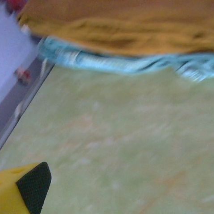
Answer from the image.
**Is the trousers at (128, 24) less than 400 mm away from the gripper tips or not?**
Yes

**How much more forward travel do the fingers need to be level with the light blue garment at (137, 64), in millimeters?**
238

